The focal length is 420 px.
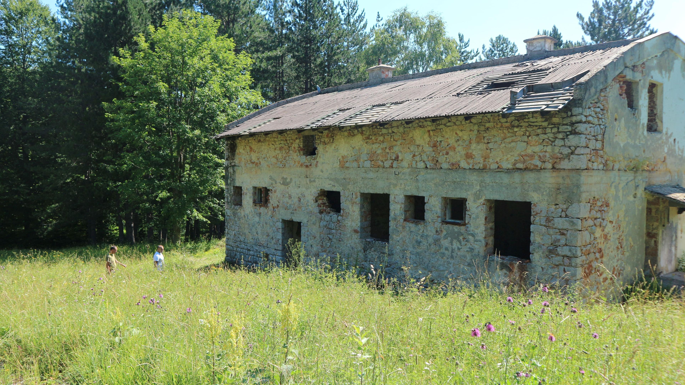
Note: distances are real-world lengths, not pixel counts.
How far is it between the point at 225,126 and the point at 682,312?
13631mm

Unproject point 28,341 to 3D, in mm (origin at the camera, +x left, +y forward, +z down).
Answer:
(3416, 4621, 1618)

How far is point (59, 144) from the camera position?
67.5 ft

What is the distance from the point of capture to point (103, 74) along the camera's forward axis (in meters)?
19.6

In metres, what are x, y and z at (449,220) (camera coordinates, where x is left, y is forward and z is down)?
(-2.16, 8.56, 0.56)

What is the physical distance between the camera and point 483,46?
114 feet

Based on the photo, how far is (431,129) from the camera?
8648 mm

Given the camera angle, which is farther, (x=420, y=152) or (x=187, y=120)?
(x=187, y=120)

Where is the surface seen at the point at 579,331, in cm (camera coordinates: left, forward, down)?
(-227, 406, 133)

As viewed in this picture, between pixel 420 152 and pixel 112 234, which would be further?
pixel 112 234

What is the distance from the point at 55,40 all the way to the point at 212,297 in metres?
20.8

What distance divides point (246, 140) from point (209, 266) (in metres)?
4.22

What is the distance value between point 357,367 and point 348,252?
6.72 metres

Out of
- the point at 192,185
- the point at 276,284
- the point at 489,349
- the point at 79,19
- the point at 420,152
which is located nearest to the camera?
the point at 489,349

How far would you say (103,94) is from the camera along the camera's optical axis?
1956 cm

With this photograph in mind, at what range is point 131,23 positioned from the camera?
64.4 feet

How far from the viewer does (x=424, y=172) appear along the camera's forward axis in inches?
346

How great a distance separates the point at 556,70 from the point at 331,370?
7442mm

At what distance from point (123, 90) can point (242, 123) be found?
5924 millimetres

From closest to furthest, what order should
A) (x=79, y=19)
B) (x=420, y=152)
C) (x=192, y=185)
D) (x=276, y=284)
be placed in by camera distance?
(x=276, y=284) < (x=420, y=152) < (x=192, y=185) < (x=79, y=19)

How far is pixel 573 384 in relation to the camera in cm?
316

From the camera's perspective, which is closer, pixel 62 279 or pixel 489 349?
pixel 489 349

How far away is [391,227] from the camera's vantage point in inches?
372
